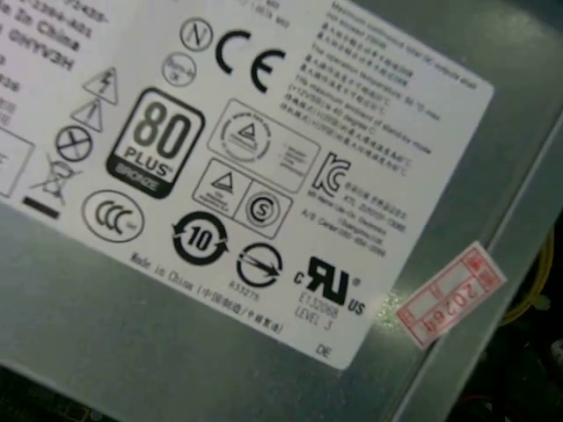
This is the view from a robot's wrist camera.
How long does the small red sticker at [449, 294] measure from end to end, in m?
Approximately 0.015 m
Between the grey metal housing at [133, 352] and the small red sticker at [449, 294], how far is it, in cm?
Approximately 4.2 cm
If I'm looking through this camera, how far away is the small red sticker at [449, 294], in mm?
Approximately 46 mm
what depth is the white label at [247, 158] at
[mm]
Approximately 44 mm
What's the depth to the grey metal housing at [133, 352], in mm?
Approximately 44 mm
